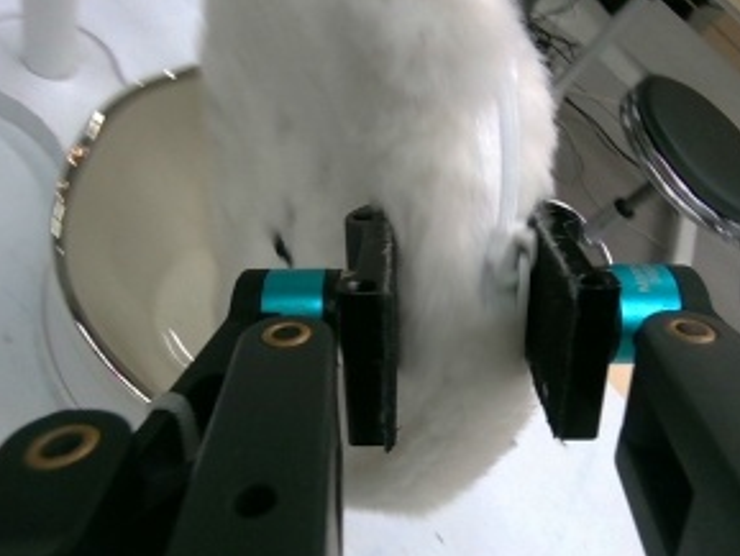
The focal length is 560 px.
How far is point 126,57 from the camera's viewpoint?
296 millimetres

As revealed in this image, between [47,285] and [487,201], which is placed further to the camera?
[47,285]

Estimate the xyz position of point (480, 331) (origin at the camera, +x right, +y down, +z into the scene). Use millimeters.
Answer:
(20, 10, 99)

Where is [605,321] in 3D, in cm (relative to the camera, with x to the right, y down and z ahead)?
(3.4, 0.6, 7.7)

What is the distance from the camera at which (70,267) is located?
163 millimetres

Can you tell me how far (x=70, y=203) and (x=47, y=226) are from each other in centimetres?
8.3

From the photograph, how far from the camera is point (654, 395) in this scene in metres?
0.066

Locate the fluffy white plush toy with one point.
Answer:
(382, 165)

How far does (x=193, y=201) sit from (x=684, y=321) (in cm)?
18.9

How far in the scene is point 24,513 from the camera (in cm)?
5.1

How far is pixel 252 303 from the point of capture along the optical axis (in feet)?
0.286

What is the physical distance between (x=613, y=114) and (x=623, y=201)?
117.7 centimetres

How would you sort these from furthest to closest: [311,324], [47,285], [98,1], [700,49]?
[700,49]
[98,1]
[47,285]
[311,324]

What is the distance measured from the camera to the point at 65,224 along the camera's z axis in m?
0.167

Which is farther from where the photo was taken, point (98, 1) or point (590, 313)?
point (98, 1)

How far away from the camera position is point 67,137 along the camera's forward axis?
0.247 metres

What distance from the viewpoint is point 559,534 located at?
27.0cm

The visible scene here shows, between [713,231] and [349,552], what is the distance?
0.880m
